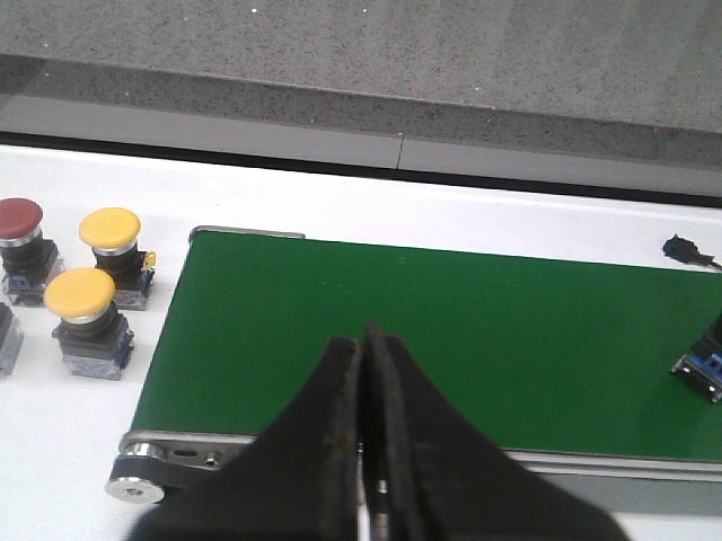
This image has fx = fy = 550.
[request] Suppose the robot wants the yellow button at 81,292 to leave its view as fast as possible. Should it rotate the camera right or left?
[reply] right
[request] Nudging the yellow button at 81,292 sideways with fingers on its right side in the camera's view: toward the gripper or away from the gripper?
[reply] away from the gripper
